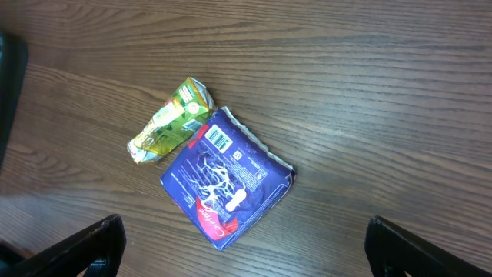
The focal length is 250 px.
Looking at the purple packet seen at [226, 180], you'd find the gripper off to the right in this shot.
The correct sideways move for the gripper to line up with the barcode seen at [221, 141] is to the left.
